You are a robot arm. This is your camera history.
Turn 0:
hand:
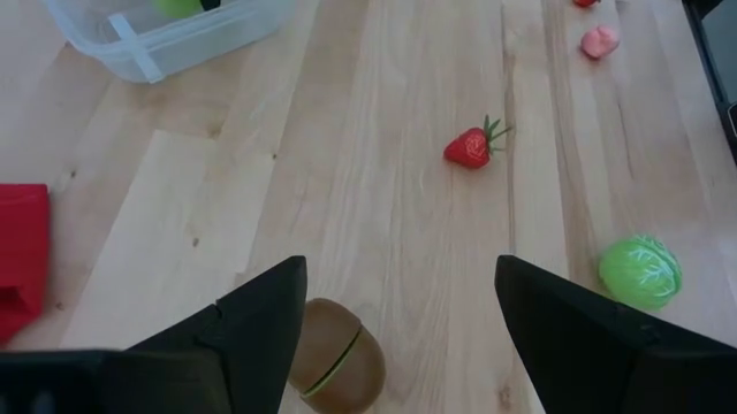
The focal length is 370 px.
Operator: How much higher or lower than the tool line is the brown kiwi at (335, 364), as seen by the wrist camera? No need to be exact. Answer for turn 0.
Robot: down by 8 cm
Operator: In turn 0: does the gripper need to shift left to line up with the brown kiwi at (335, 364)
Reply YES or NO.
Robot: YES
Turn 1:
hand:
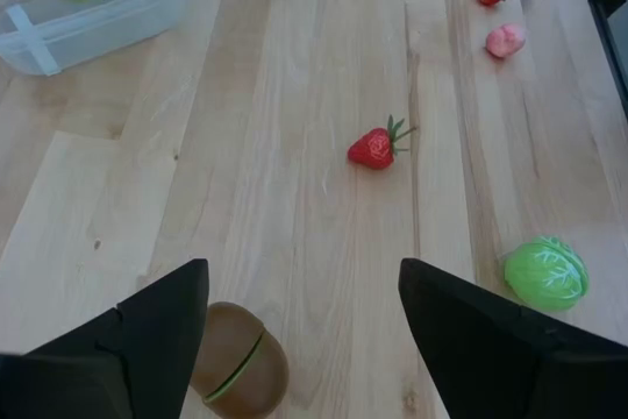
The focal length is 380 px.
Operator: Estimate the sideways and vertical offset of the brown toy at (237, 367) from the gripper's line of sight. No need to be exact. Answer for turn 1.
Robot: left by 3 cm, down by 8 cm
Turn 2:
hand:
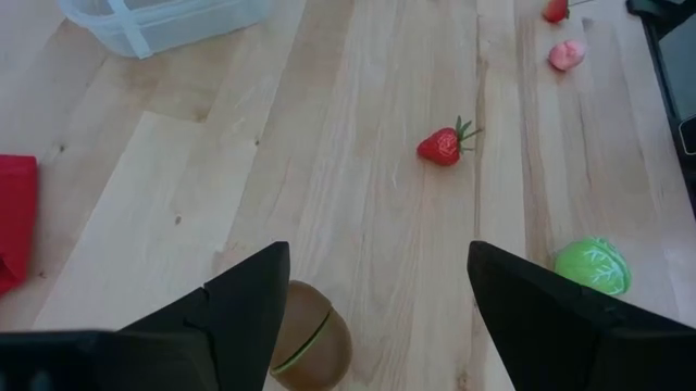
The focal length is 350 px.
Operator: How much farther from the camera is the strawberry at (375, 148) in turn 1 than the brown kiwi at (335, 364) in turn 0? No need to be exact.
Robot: 9 cm
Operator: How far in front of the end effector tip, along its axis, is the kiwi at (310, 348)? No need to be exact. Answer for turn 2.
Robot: 6 cm
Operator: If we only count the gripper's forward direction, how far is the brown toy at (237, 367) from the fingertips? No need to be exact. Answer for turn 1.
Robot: 6 cm
